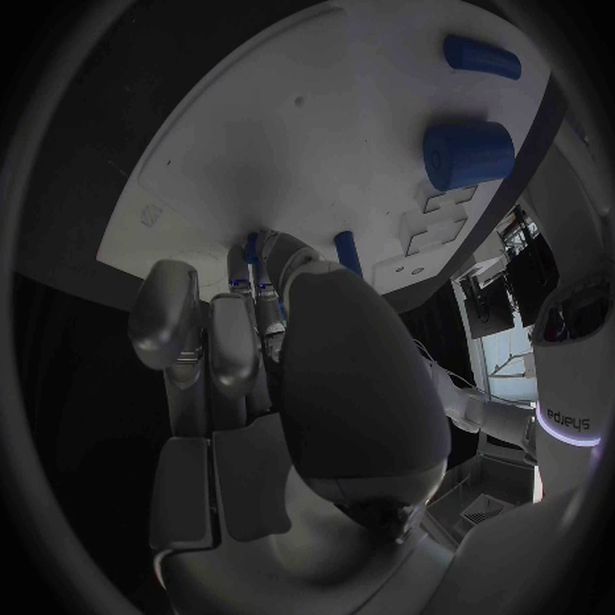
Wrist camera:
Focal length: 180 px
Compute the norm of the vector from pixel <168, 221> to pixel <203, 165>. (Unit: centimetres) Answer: 6.1 centimetres.
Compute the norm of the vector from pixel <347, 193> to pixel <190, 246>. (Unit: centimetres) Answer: 12.7 centimetres.
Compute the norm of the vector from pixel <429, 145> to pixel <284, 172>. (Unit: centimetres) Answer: 9.1 centimetres.
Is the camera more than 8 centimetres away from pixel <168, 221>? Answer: Yep.
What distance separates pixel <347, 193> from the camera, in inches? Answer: 4.0 inches.
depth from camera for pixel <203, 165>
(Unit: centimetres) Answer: 6.4 centimetres.
